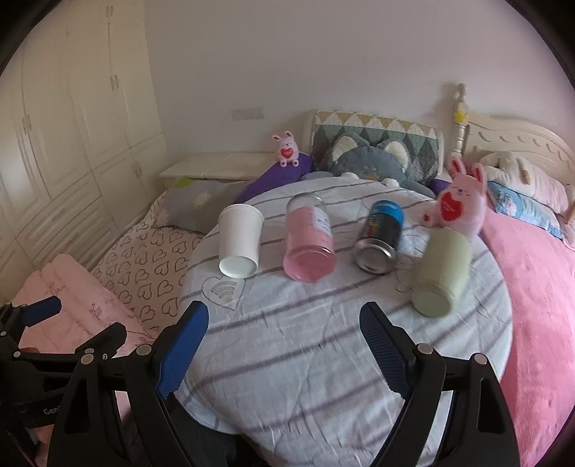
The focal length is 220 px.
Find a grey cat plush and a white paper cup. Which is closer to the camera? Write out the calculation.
Grey cat plush: at (370, 162), depth ≈ 86.7 cm
White paper cup: at (239, 246), depth ≈ 28.6 cm
Comparison: 28.6 < 86.7
Answer: white paper cup
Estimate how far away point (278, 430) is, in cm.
15.9
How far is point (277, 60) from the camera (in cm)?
97.9
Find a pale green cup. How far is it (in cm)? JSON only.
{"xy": [440, 273], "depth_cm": 20.8}
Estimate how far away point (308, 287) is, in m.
0.287
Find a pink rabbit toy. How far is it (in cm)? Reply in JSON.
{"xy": [462, 203], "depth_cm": 29.3}
